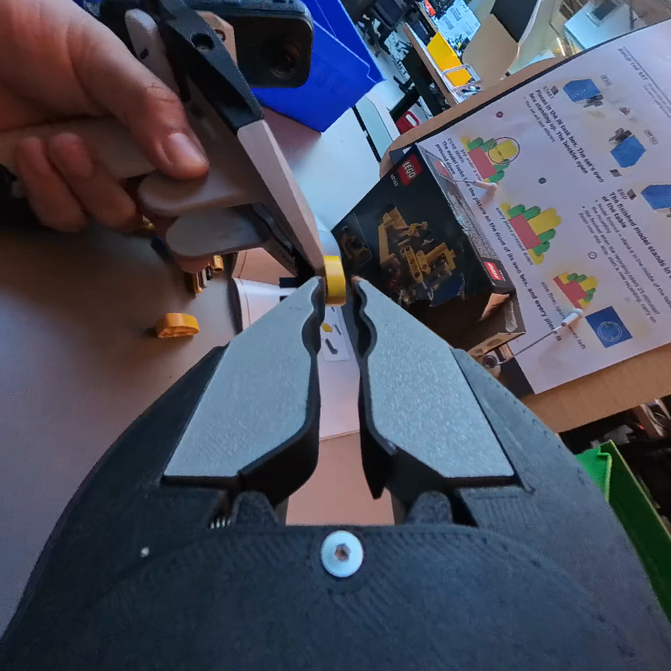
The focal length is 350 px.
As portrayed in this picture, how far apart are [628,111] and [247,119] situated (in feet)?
1.27

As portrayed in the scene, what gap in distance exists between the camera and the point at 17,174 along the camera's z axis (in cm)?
14.5

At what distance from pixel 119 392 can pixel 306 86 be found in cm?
37.5

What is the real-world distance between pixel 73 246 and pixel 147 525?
185 millimetres

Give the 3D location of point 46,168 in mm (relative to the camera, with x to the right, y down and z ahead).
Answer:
(-121, -71, 144)

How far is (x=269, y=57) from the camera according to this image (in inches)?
8.09

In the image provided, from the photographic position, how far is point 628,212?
308mm

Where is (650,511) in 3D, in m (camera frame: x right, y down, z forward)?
(0.291, 0.160, 0.330)

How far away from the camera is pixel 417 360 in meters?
0.09

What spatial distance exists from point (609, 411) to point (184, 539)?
1.161 feet

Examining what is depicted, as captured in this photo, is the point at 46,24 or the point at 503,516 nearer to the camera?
the point at 503,516

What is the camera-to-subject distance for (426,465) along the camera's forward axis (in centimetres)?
6.7

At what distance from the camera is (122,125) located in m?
0.15

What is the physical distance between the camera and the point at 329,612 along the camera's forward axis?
0.05 metres

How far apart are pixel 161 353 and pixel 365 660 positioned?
18.2 centimetres

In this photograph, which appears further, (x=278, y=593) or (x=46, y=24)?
(x=46, y=24)

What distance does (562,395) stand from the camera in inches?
12.15

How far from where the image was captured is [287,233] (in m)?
0.15

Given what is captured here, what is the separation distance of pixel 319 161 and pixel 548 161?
0.25 meters

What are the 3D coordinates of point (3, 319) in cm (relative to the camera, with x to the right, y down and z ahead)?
(-14.4, -0.8, 15.4)
